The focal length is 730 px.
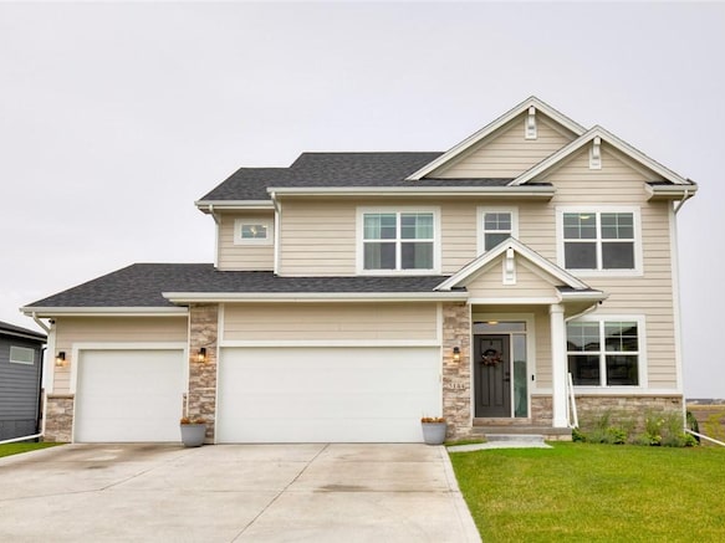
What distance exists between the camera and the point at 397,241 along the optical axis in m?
17.3

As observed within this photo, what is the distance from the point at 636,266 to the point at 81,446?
13.1 metres

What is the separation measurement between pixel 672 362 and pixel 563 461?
6235mm

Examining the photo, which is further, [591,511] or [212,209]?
[212,209]

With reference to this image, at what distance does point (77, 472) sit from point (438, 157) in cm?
1123

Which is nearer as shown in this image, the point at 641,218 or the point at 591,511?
the point at 591,511

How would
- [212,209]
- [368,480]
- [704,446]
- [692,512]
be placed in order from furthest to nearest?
[212,209]
[704,446]
[368,480]
[692,512]

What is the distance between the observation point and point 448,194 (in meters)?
17.0

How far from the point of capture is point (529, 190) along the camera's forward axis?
16.8m

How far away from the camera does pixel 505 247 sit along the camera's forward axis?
15076 millimetres

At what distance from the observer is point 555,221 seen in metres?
17.2

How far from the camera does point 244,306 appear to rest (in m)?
15.8

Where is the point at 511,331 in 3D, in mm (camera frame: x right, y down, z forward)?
(3483, 1392, 17029)

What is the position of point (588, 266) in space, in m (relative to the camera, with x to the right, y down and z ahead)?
(5.28, -0.12, 16.99)

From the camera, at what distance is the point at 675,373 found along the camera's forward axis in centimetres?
1645

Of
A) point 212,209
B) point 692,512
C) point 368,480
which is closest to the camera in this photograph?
point 692,512

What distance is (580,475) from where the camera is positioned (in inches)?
410

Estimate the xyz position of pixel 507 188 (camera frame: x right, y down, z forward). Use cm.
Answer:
(336, -193, 1686)

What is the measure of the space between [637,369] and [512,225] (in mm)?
4334

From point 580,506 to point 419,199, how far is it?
9939 mm

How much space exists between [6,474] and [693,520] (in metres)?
10.3

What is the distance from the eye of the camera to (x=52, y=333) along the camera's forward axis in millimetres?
17264

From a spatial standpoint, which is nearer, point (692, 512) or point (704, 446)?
point (692, 512)
